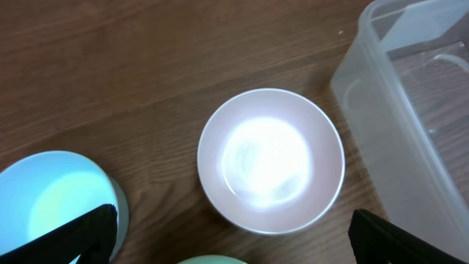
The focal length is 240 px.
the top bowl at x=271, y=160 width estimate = 11.7cm
